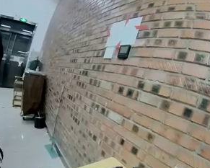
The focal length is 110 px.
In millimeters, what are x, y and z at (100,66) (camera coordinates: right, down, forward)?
(-35, -138, 899)

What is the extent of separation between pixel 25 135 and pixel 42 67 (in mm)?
2131

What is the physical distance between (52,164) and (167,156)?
147.4 centimetres

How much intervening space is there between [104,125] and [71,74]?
0.805 m

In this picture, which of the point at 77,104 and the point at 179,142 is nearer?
the point at 179,142

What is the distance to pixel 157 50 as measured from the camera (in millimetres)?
549

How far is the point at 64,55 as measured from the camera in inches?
66.80

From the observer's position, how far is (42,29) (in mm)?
4309

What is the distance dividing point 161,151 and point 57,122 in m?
1.492

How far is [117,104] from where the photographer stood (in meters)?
0.680

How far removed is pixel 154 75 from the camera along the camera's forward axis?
53.1cm

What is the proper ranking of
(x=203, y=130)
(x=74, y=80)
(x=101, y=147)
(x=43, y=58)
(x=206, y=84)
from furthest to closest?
(x=43, y=58), (x=74, y=80), (x=101, y=147), (x=206, y=84), (x=203, y=130)

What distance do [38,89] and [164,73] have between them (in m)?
2.354

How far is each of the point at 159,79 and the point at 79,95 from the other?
2.586 ft

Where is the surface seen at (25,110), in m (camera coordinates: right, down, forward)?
(-1.627, 0.438, 2.001)

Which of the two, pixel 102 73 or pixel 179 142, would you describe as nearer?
pixel 179 142

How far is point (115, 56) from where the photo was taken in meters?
0.795

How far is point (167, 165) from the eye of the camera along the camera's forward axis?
13.76 inches

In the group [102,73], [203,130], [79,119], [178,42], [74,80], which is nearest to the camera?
[203,130]

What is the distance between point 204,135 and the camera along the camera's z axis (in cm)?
28.2

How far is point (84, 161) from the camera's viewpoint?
85.7 cm

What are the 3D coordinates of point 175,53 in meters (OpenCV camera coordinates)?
(0.325, -0.165, 0.472)

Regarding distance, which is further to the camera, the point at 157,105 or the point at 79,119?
the point at 79,119
